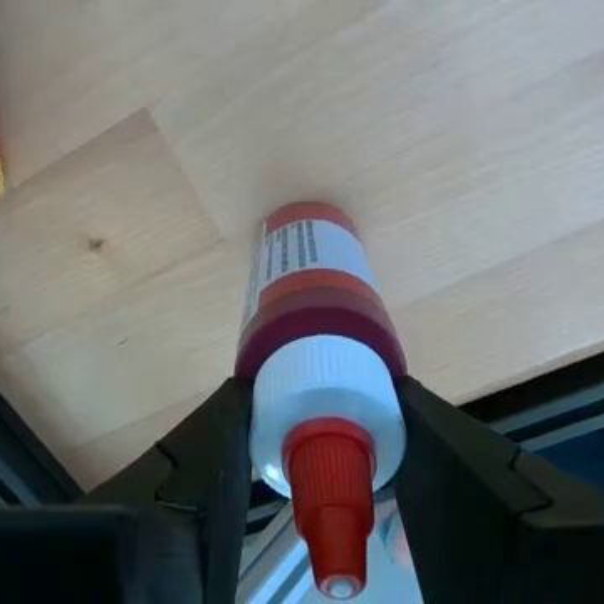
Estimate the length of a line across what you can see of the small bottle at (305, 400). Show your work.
Actual size: about 2.3 cm
Edges: (254, 400), (396, 400)
Apparent size = 396 - 254 = 142 px
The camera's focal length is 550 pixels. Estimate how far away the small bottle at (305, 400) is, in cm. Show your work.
Depth = focal length * actual size / apparent size = 550 * 2.3 / 142 = 8.9 cm
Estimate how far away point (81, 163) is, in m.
0.168
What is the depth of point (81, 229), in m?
0.178
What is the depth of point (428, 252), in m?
0.174
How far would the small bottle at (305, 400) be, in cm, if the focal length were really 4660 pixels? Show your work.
Depth = focal length * actual size / apparent size = 4660 * 2.3 / 142 = 75.5 cm
